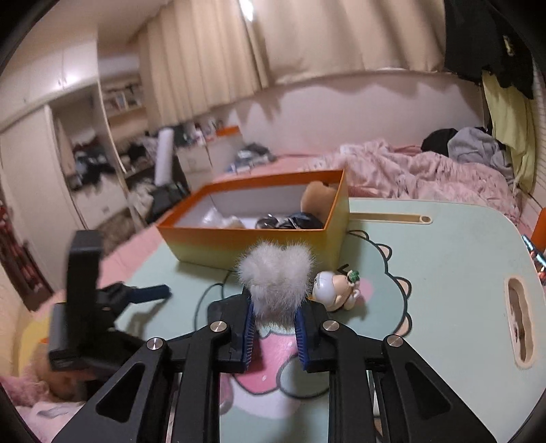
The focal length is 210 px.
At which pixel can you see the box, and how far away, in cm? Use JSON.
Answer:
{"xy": [246, 245], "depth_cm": 20.4}

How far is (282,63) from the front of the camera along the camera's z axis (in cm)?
112.3

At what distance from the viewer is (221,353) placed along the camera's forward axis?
6.6 cm

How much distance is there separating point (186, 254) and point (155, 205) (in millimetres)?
1583

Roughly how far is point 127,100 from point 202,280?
2.616 m

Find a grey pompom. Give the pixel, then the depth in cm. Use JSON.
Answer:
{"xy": [275, 279], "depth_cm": 9.7}

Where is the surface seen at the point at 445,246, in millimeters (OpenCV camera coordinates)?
(198, 17, 180)

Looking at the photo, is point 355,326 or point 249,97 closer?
point 355,326

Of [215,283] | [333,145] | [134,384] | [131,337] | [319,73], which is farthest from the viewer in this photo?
[333,145]

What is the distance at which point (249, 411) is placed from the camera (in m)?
0.110

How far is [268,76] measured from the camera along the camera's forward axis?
1206 mm

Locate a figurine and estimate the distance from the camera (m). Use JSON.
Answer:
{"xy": [336, 286], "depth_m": 0.154}

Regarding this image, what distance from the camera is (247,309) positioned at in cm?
9.0

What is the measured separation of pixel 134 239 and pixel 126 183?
1040 millimetres

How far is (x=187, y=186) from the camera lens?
1.697 meters

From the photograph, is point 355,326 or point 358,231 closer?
point 355,326

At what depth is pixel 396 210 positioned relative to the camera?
25.7cm

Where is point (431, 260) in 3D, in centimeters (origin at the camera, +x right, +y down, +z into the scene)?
(16.8, 3.0, 17.4)

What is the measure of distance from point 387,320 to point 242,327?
0.131 meters

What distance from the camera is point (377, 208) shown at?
27.3 cm
